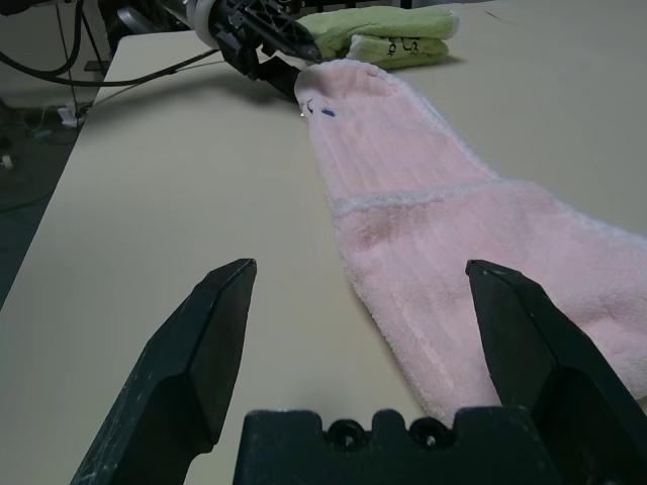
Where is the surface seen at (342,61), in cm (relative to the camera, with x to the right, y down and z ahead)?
(2.2, -18.4, 40.0)

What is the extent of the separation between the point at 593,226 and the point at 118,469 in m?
0.232

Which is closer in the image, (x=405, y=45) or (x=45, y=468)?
(x=45, y=468)

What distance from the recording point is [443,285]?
0.199 m

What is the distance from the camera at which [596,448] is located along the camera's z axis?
6.9 cm

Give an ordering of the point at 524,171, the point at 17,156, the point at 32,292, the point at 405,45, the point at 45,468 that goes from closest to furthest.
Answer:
1. the point at 45,468
2. the point at 32,292
3. the point at 524,171
4. the point at 405,45
5. the point at 17,156

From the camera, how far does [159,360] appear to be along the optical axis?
79 millimetres

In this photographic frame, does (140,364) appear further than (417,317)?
No

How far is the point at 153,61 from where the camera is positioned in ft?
1.604

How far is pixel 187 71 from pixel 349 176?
301 mm

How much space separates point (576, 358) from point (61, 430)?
0.176 metres

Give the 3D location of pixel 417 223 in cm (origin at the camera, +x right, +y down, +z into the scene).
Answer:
(5.6, -1.1, 23.1)

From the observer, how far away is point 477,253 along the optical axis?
21.3 centimetres

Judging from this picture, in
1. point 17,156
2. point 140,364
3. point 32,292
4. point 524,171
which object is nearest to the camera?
point 140,364

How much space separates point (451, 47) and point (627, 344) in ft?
1.618

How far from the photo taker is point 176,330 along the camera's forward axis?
8.6 centimetres

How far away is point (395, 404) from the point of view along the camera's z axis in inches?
6.35

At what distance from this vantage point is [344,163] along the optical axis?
292 mm

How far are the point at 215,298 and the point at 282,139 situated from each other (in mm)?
259

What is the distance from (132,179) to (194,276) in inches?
4.70

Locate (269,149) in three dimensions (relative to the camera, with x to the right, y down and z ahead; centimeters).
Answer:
(-4.1, -7.6, 32.2)

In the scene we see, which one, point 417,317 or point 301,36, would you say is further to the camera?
point 301,36

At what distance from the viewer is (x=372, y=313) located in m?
0.191
